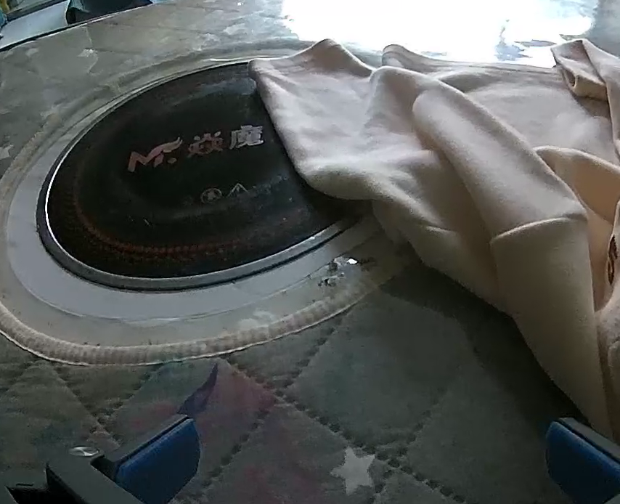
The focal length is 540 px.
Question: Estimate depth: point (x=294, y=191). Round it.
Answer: That's 29cm.

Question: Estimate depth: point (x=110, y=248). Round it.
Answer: That's 28cm.

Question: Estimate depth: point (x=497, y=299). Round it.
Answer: That's 21cm.

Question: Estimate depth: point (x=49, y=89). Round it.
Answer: That's 45cm.

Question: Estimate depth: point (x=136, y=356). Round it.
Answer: That's 23cm.

